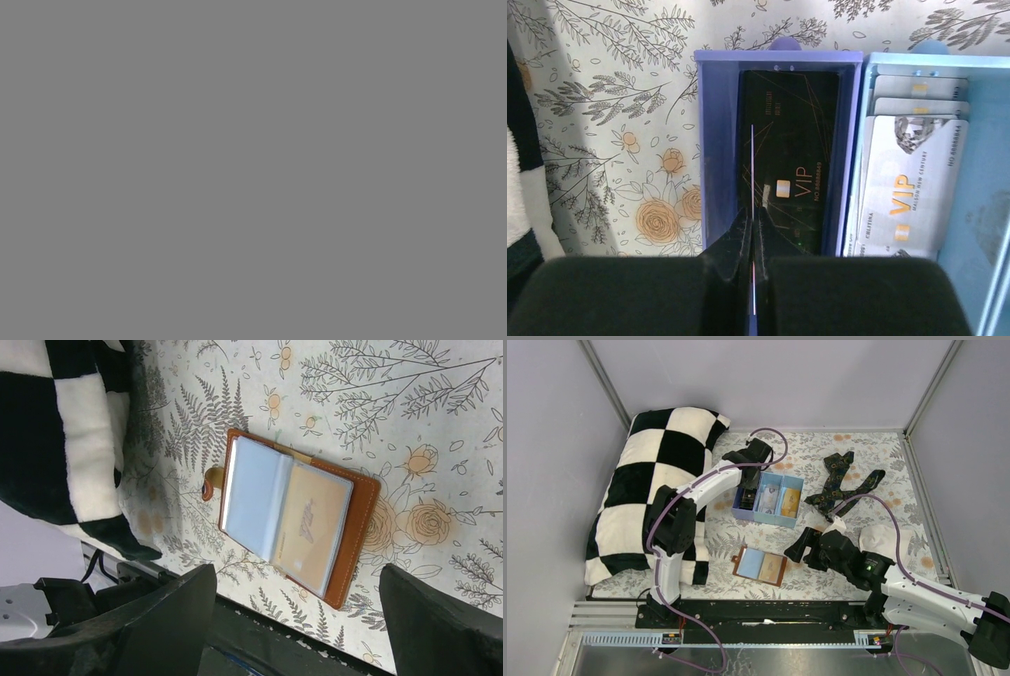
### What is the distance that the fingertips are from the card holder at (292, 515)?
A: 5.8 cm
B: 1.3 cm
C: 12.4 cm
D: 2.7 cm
C

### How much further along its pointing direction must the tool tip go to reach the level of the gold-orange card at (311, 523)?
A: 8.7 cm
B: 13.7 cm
A

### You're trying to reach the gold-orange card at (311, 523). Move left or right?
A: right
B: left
A

